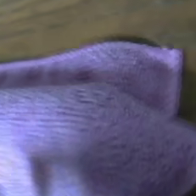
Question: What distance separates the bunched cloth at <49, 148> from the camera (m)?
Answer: around 0.103 metres

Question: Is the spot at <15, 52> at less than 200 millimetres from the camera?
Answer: yes

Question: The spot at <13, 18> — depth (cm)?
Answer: around 14.5 centimetres

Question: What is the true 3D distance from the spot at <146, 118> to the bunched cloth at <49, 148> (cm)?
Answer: around 3.8 centimetres

